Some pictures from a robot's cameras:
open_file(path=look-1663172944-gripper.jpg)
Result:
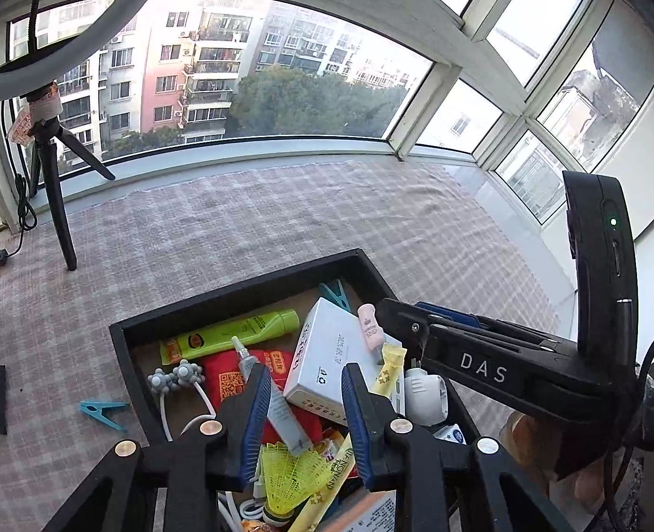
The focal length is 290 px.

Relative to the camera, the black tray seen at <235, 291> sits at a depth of 30.1 centimetres.
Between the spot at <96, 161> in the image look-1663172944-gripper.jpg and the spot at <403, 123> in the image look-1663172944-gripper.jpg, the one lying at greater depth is the spot at <403, 123> in the image look-1663172944-gripper.jpg.
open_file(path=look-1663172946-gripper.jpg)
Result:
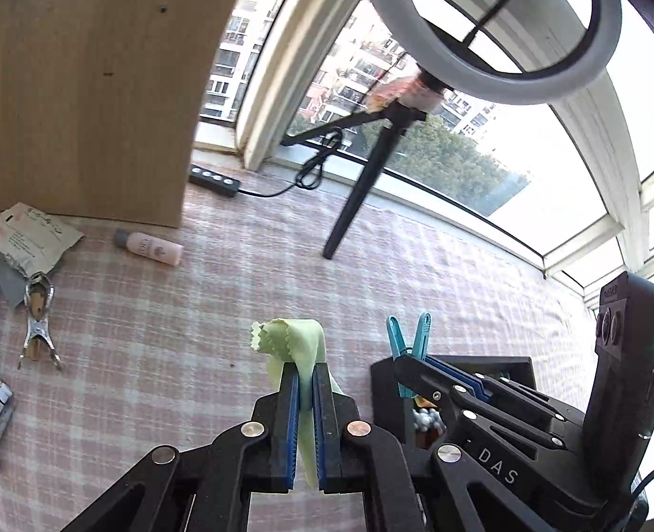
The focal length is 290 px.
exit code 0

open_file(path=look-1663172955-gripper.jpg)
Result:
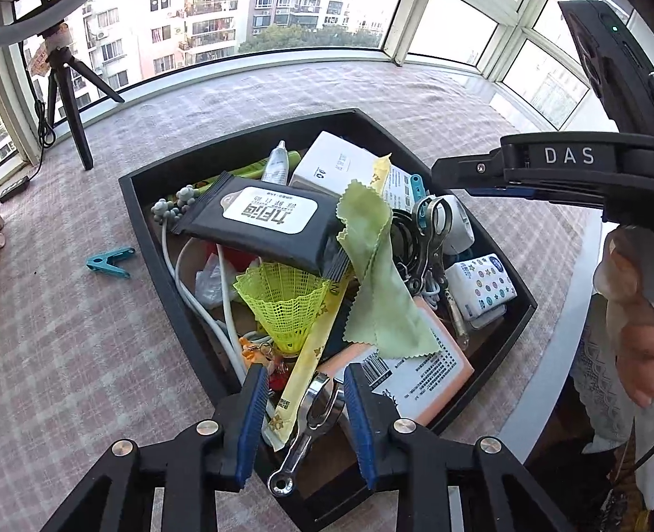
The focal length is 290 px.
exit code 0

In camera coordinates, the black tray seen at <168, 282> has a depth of 20.5 centimetres.
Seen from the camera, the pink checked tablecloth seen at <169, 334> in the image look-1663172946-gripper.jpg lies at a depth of 24.1 centimetres.
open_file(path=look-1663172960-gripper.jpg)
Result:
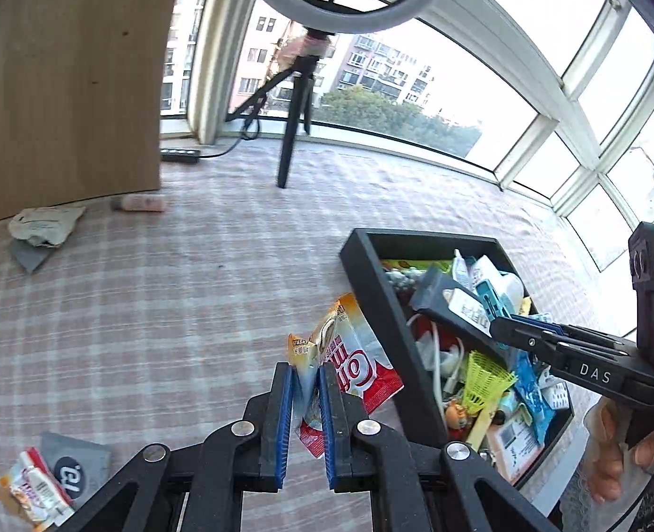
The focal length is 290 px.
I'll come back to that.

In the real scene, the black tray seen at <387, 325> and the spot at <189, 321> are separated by 20.7 centimetres, point to point.
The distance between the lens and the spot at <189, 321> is 28.1 centimetres.
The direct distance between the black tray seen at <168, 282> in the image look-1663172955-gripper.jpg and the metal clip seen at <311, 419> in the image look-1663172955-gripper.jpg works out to 14.8 centimetres.
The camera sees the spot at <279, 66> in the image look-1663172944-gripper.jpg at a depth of 44.3 centimetres.
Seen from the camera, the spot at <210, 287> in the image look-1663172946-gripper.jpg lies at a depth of 28.2 centimetres.
